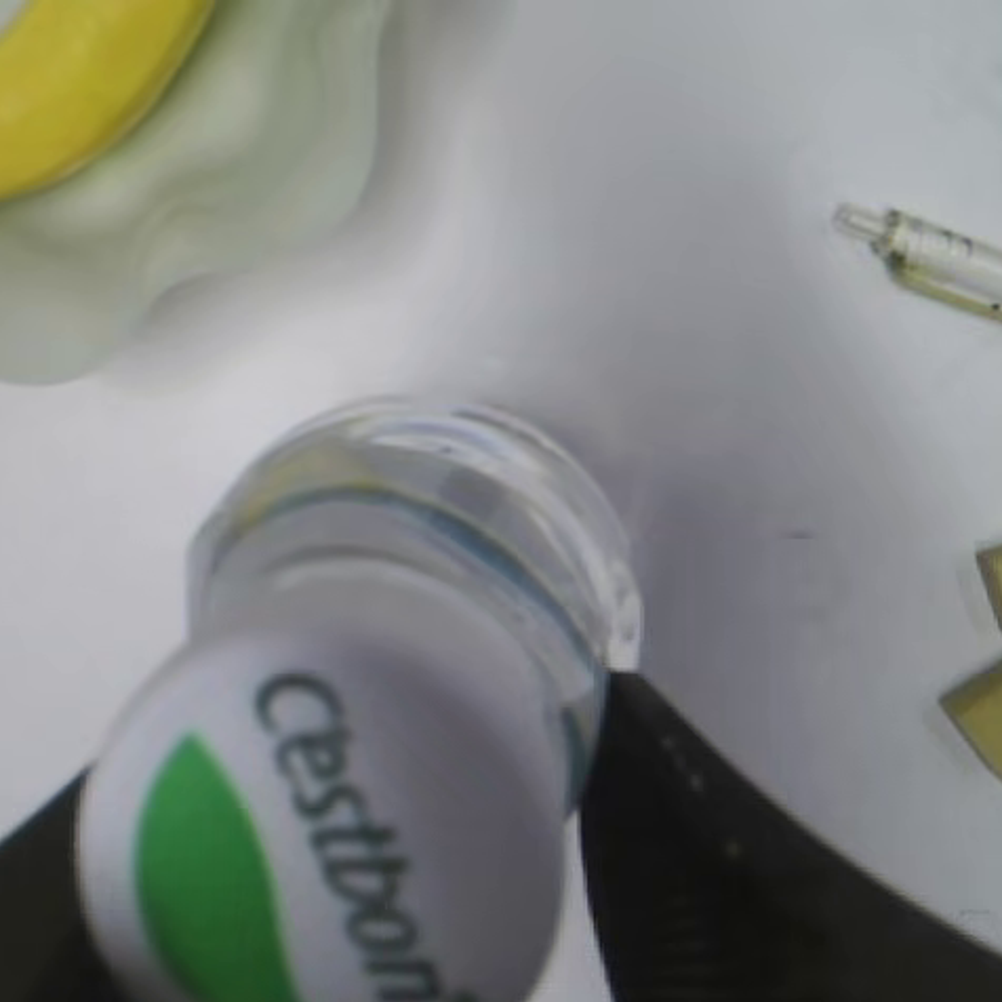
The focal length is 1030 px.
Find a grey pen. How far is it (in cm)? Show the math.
Position in the image: (952, 268)
Edges: (937, 297), (961, 235)
Size in the image = √((961 - 937)² + (297 - 235)²) = 66 px
Physical size ≈ 1.5 cm
Distance = focal length × physical size / size in the image = 1030 × 1.5 / 66 = 23.4 cm
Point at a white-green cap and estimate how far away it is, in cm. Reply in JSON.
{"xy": [321, 819], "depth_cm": 7.0}
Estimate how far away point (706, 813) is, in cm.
8.6
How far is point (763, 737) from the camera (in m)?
0.271
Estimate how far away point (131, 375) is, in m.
0.283
